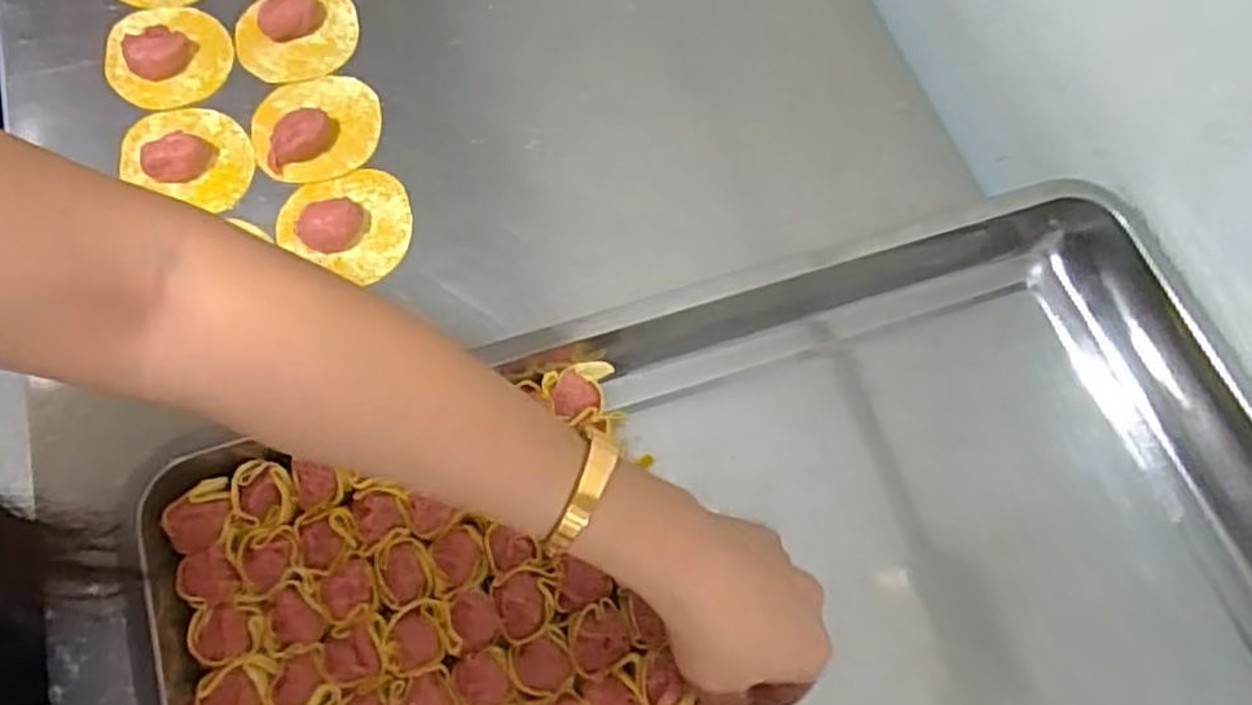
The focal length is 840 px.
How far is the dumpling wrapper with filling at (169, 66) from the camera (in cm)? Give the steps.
Edge pixels: (103, 59), (234, 59)
Actual size ≈ 8.9 cm
Size in pixels = 234 - 103 = 131 px
Depth = focal length · actual size / size in pixels = 840 · 8.9 / 131 = 57.1 cm
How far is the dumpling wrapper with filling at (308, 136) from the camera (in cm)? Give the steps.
Edge pixels: (251, 128), (382, 128)
Actual size ≈ 8.6 cm
Size in pixels = 382 - 251 = 131 px
Depth = focal length · actual size / size in pixels = 840 · 8.6 / 131 = 55.1 cm
